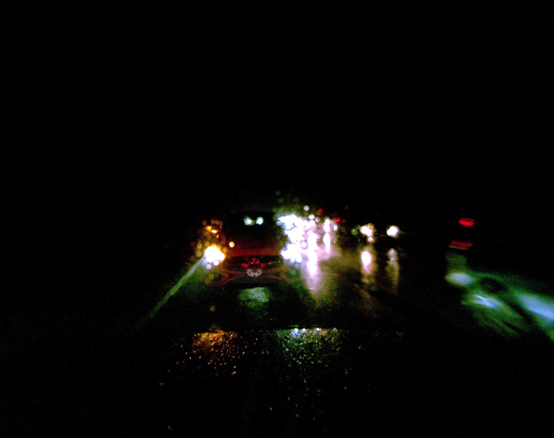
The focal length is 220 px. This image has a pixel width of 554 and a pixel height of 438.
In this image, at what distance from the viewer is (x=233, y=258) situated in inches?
151

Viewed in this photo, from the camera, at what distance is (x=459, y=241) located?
2.95m

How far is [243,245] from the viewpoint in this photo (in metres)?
4.37

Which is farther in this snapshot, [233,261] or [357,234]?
[357,234]

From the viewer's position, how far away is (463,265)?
9.17 ft

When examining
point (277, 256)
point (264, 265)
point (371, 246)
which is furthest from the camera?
point (371, 246)

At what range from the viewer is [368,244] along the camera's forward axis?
11585 millimetres

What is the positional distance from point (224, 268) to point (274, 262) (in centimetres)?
87

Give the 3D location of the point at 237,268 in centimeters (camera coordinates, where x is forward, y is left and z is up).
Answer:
(373, 67, -84)

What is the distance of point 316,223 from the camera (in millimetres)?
20876

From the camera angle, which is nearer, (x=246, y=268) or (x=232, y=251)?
(x=246, y=268)

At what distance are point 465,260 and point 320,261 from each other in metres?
4.72

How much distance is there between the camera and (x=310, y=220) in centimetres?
2146

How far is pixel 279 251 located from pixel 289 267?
34 centimetres

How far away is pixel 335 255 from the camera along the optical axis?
7683mm

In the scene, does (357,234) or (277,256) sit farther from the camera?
(357,234)

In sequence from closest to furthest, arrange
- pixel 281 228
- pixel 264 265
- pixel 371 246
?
pixel 264 265
pixel 281 228
pixel 371 246

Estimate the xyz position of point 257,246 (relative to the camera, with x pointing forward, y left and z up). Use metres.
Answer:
(4.26, 0.39, -0.54)

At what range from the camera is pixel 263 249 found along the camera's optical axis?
4.19 m

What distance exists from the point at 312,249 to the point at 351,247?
3497mm

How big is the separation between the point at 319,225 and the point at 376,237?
32.8ft

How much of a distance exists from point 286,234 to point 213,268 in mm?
1608

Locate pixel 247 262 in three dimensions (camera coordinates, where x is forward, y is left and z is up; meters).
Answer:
(3.73, 0.51, -0.74)
